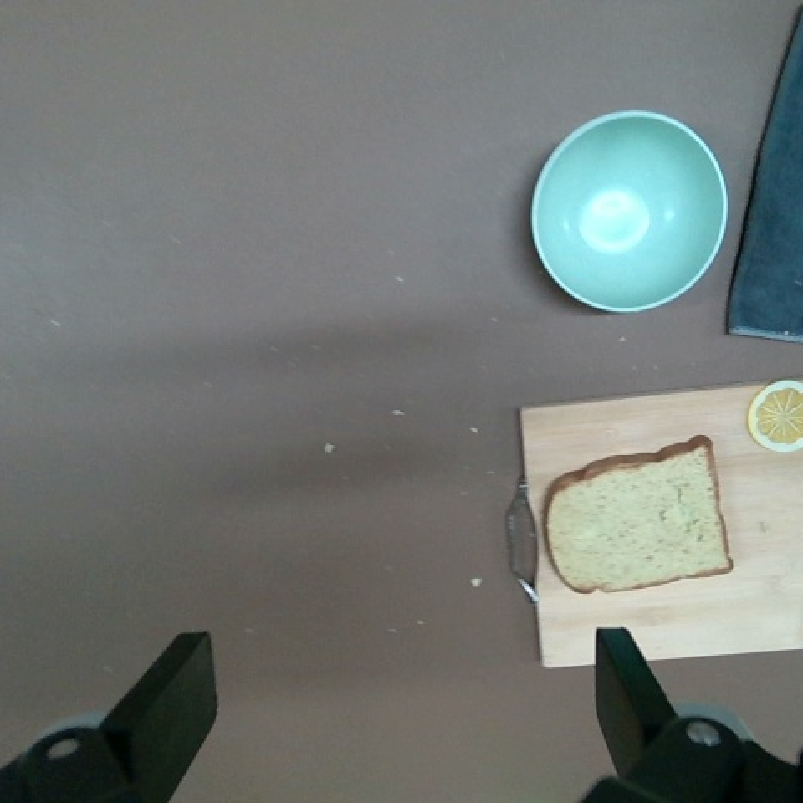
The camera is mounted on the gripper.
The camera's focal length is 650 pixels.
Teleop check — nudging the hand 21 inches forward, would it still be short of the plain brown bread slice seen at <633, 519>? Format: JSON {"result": false}
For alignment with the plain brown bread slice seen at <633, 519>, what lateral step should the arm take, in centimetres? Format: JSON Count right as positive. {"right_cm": 16.6}
